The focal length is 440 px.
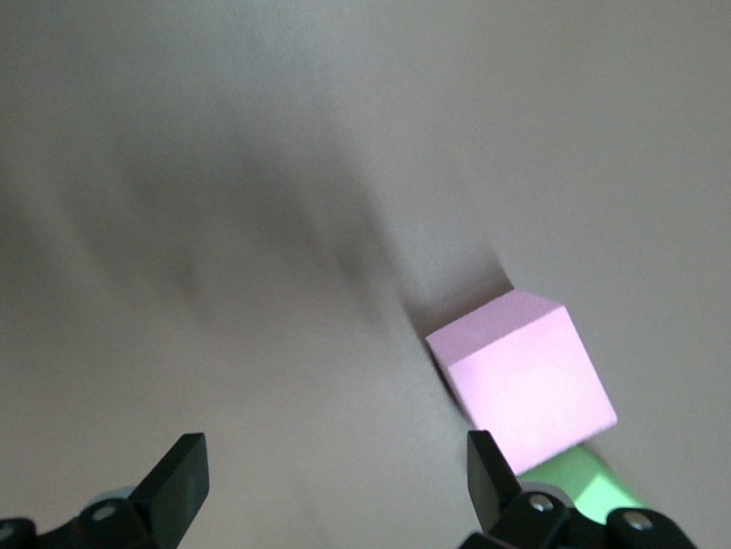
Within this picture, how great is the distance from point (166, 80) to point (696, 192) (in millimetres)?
308

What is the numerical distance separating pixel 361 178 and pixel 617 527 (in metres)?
0.197

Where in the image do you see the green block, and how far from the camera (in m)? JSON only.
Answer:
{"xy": [600, 485], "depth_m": 0.203}

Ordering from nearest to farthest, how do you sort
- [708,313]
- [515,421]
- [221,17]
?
[515,421] < [221,17] < [708,313]

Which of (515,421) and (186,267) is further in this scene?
(186,267)

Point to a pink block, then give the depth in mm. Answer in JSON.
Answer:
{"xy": [524, 376], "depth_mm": 197}

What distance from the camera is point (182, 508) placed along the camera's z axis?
0.127 meters

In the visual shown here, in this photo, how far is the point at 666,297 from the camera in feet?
0.851

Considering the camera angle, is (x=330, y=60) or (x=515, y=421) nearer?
(x=515, y=421)

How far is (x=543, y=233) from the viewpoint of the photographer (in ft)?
0.833

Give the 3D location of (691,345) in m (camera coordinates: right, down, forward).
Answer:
(0.194, 0.042, 0.262)

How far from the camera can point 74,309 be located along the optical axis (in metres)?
0.247

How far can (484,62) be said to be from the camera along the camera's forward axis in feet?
0.805

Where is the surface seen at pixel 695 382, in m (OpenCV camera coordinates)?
(0.197, 0.064, 0.264)

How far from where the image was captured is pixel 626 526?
94mm

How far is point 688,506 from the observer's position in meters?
0.270

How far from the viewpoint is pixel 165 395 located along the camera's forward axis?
0.253 meters

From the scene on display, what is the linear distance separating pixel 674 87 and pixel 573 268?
11.7 centimetres

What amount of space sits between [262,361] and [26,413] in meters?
0.138
